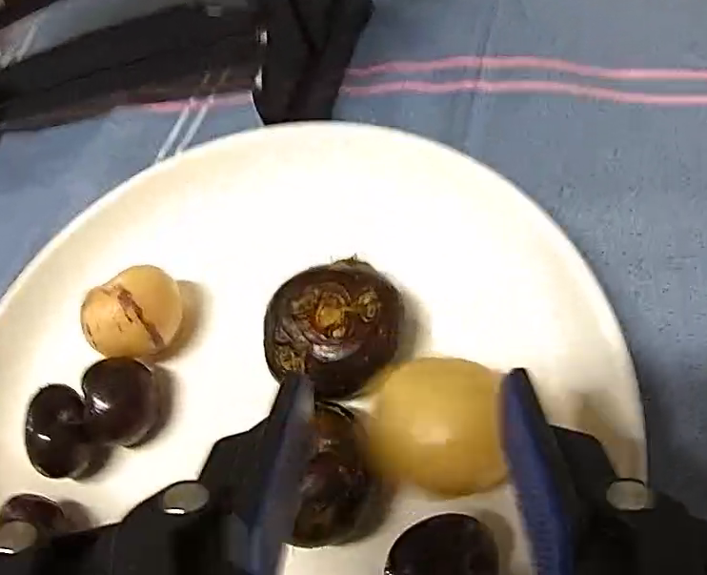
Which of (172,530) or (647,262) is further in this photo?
(647,262)

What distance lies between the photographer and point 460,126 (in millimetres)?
223

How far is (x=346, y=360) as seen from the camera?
0.17 m

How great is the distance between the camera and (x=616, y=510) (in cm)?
7.0

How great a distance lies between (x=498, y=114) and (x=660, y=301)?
102mm

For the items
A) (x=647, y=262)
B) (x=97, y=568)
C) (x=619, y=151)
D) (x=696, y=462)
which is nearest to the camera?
(x=97, y=568)

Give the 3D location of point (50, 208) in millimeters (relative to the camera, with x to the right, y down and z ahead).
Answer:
(-178, -42, 308)

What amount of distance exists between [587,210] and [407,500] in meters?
0.11

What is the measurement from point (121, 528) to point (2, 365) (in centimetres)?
19.1

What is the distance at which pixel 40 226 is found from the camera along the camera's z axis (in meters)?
0.30

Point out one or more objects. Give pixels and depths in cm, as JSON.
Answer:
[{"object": "striped blue cloth", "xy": [702, 207], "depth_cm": 16.4}, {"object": "pale tan fruit", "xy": [440, 426], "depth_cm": 13.5}]

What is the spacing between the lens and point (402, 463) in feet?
0.47

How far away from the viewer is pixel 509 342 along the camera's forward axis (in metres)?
0.16

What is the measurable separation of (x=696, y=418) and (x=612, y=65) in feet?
0.48

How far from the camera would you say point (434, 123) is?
0.755 ft

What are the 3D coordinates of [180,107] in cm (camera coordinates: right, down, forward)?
(-10.3, -10.4, 32.3)

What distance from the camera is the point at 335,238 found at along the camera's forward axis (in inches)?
8.14

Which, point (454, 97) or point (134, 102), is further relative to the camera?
point (134, 102)
